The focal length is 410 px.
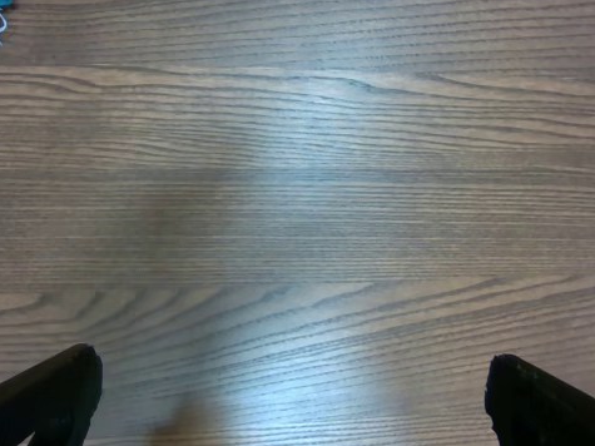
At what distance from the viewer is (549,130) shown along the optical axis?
0.329 metres

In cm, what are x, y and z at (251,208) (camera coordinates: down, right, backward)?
(-1.1, -3.5, -31.0)

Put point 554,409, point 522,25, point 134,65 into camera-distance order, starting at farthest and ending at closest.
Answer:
point 522,25 > point 134,65 > point 554,409

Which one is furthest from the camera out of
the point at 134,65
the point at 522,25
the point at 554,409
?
the point at 522,25

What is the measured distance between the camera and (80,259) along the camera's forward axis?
0.300 metres

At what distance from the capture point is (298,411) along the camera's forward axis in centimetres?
33.9

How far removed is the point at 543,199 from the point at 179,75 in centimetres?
30.5

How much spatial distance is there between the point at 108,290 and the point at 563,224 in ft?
1.225

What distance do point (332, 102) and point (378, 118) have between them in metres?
0.038

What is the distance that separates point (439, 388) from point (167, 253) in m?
0.256

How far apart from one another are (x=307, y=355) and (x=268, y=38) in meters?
0.246

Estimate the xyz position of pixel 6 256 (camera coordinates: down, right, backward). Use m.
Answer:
(0.024, -0.212, -0.294)

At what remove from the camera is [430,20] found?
0.305 metres

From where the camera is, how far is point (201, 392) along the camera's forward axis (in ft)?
1.071

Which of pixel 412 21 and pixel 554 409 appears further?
pixel 412 21

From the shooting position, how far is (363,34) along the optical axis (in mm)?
301

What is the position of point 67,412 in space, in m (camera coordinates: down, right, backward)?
(0.039, -0.047, -0.082)

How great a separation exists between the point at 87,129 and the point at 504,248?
0.339 metres

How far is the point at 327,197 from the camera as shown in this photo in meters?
0.315

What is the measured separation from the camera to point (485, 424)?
1.189 ft

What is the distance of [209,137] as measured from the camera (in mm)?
299

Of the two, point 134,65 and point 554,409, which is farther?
point 134,65

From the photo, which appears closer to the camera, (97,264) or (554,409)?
(554,409)
